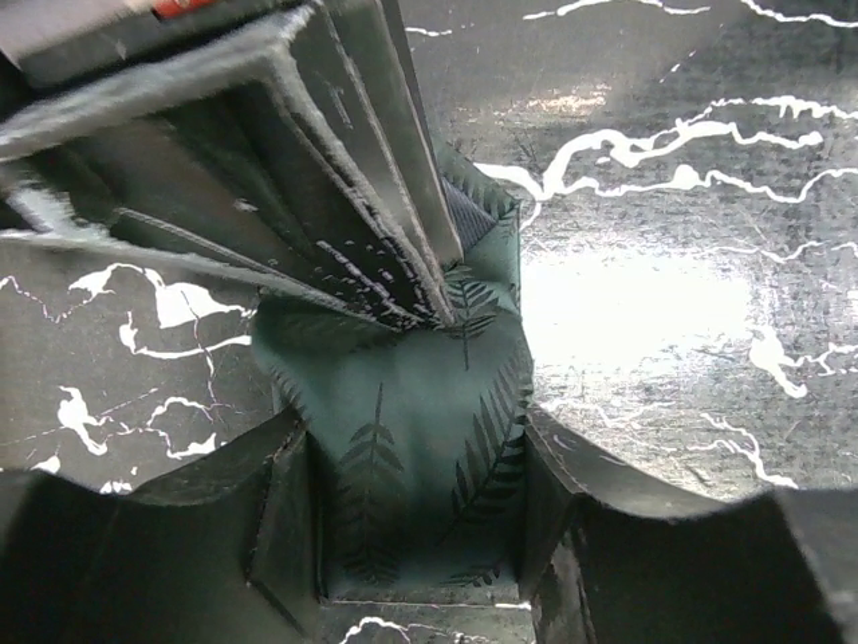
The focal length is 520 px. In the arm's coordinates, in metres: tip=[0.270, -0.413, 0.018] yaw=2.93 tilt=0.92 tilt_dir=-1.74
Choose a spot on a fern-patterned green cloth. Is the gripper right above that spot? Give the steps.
Fern-patterned green cloth: pixel (412, 412)
Where the gripper would land: (424, 394)
Error right in the picture ≈ -0.001 m
Error up in the picture ≈ -0.001 m
Picture right, in the arm's axes = (cos(yaw), sin(yaw)) = (cos(2.93), sin(2.93)) = (-0.978, 0.210)
Picture up, in the arm's axes = (-sin(yaw), cos(yaw)) = (-0.210, -0.978)
Move = error right × picture right + error up × picture up = -0.001 × (-0.978, 0.210) + (-0.001) × (-0.210, -0.978) = (0.001, 0.001) m
New position = tip + move = (0.270, -0.413) + (0.001, 0.001) = (0.271, -0.412) m
Length of the move = √(0.001² + 0.001²) = 0.001 m
Lined up (within 0.02 m)? 0.001 < 0.02, so yes
